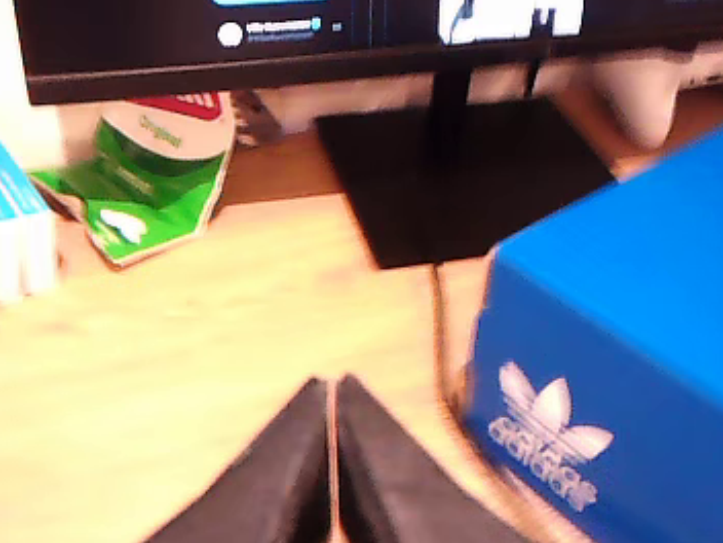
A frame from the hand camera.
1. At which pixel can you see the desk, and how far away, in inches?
(83, 416), 17.9 inches
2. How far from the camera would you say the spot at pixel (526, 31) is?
20.6 inches
